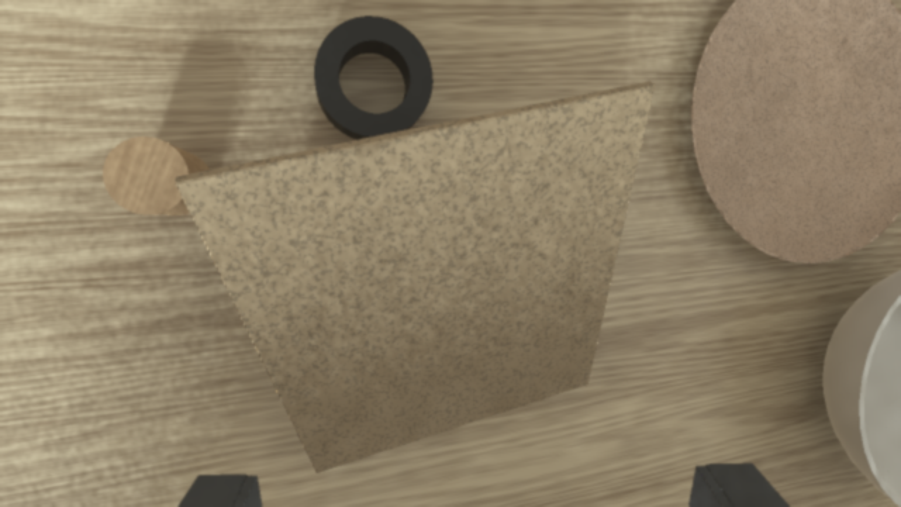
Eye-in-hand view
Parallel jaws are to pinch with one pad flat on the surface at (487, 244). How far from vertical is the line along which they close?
approximately 36°

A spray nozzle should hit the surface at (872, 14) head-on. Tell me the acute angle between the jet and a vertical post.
approximately 22°

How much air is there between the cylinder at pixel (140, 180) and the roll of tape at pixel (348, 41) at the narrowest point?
approximately 6 centimeters

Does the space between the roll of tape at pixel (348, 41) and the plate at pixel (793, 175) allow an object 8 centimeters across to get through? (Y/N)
Y

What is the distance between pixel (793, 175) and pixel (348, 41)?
approximately 26 centimeters

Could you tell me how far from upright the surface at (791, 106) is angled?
approximately 90°

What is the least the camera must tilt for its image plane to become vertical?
approximately 77°

